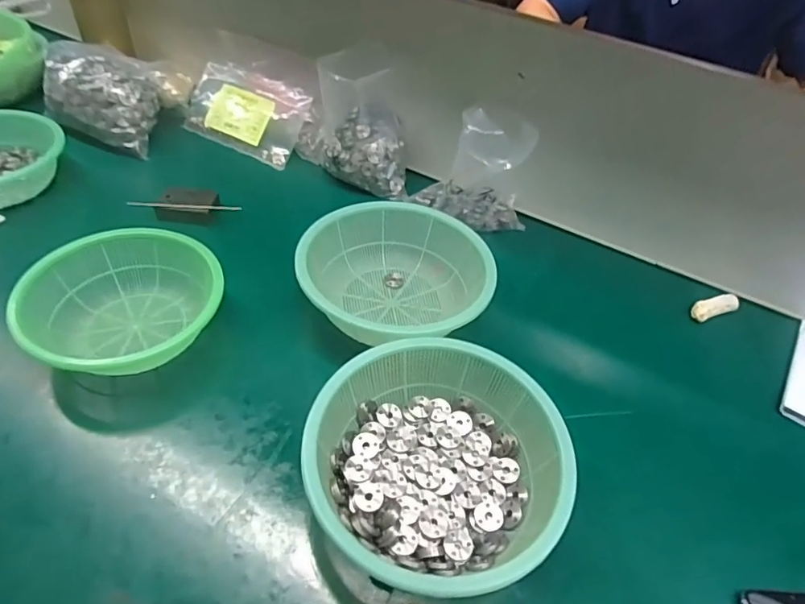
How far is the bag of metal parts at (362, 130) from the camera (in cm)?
63.0
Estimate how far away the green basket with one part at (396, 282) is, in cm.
51.1
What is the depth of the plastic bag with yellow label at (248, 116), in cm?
71.5
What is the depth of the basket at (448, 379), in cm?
38.2
